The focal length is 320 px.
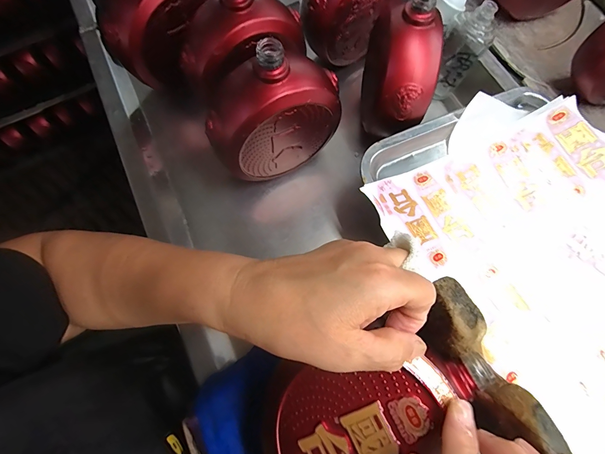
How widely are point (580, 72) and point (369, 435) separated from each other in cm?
45.7

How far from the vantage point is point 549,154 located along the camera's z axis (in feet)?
1.16

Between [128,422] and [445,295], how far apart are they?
246 mm

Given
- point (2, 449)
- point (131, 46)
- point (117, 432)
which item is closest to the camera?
point (2, 449)

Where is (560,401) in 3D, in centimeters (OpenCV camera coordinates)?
(21.8, 14.8, 26.9)

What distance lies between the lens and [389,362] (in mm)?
172

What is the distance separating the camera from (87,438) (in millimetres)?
201

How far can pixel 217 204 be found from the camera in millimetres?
376

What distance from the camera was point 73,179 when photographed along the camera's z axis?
108.1 cm

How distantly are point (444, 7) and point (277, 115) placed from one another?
11.22 inches

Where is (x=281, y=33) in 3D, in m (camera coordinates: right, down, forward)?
(-0.021, -0.198, 0.325)

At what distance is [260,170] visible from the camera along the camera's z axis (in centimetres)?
34.9

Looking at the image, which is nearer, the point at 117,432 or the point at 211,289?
the point at 211,289

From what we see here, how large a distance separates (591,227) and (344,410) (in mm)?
319

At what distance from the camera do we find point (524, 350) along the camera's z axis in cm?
27.8

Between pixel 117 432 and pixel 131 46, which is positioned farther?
pixel 131 46

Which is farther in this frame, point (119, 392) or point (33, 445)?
point (119, 392)

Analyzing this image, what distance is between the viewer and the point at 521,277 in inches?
11.89

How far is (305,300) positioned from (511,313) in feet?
0.74

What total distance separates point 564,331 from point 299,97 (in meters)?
0.32

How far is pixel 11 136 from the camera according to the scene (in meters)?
1.00

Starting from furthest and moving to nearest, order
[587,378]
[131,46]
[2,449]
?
[131,46]
[587,378]
[2,449]

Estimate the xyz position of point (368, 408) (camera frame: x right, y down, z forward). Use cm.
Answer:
(4.2, 11.4, 20.1)
